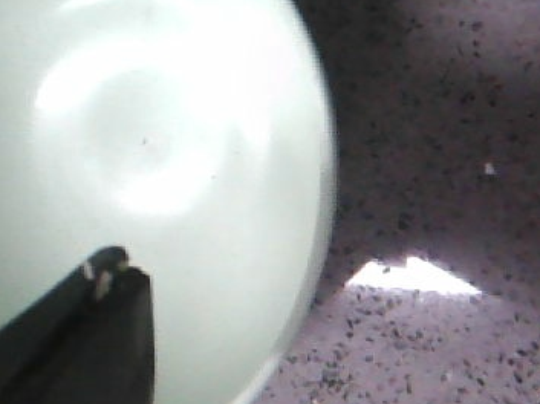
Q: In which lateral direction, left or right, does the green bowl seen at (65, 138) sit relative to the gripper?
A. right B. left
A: B.
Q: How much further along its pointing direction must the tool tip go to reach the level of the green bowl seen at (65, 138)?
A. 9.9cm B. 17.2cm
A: A.
